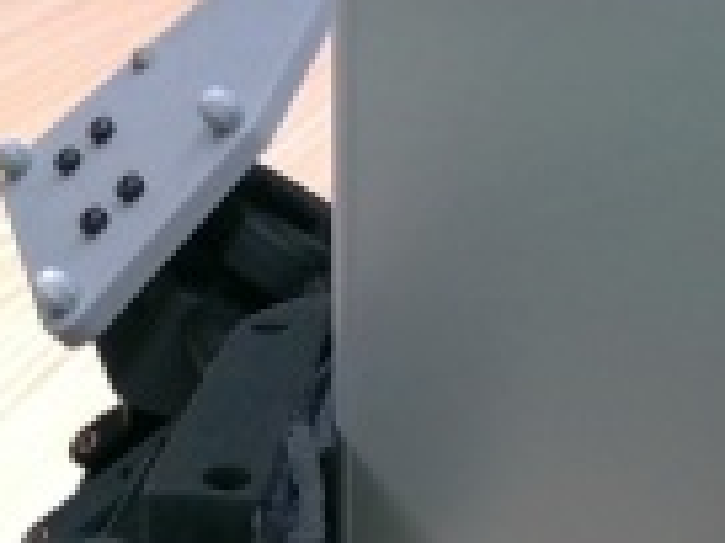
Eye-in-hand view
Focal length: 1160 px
What distance is the spot at pixel <631, 215> from the camera at? Measure in centimeters. Tell me briefly.

6.9 cm.

Which sits in front relative to the camera, the spot at pixel <61, 487> or the spot at pixel <717, 375>? Tell me briefly.

The spot at pixel <717, 375>, by the look of it.

Could you check if the spot at pixel <498, 439> is closer to the camera than 10 cm? True or false?

True.

Could you estimate how far the spot at pixel <311, 396> is from the camera? Measure in centimeters. Tell me briefly.

Roughly 9.2 cm from the viewpoint.

Estimate depth: the spot at pixel <647, 188>. Measure in centimeters. Tell me briefly.

6.8 cm or so.

